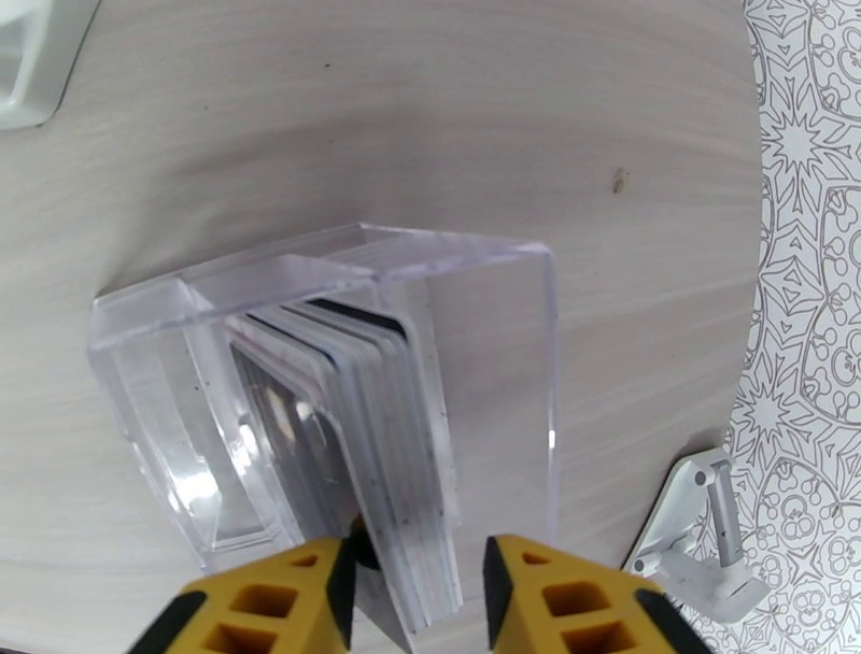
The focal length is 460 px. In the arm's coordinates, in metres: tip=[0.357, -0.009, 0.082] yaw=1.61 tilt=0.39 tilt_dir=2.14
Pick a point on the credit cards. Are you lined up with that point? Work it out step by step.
Credit cards: pixel (371, 431)
Spot straight below the gripper: (438, 557)
Error right in the image ≈ -0.013 m
Error up in the image ≈ 0.037 m
Image right, in the arm's axes = (cos(yaw), sin(yaw)) = (cos(1.61), sin(1.61)) = (-0.039, 0.999)
Image up, in the arm's axes = (-sin(yaw), cos(yaw)) = (-0.999, -0.039)
Move = error right × image right + error up × image up = -0.013 × (-0.039, 0.999) + 0.037 × (-0.999, -0.039) = (-0.036, -0.014) m
New position = tip + move = (0.357, -0.009) + (-0.036, -0.014) = (0.321, -0.023) m
Length of the move = √((-0.036)² + (-0.014)²) = 0.039 m
Lined up (within 0.02 m)? 0.039 ≥ 0.02, so no
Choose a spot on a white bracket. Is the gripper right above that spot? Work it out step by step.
White bracket: pixel (675, 511)
Spot straight below the gripper: (438, 557)
Error right in the image ≈ 0.188 m
Error up in the image ≈ -0.106 m, ignoring height (the point only appears above the landing spot because of the viewpoint)
Image right, in the arm's axes = (cos(yaw), sin(yaw)) = (cos(1.61), sin(1.61)) = (-0.039, 0.999)
Image up, in the arm's axes = (-sin(yaw), cos(yaw)) = (-0.999, -0.039)
Move = error right × image right + error up × image up = 0.188 × (-0.039, 0.999) + (-0.106) × (-0.999, -0.039) = (0.099, 0.192) m
New position = tip + move = (0.357, -0.009) + (0.099, 0.192) = (0.456, 0.183) m
Length of the move = √(0.099² + 0.192²) = 0.216 m
Lined up (within 0.02 m)? 0.216 ≥ 0.02, so no
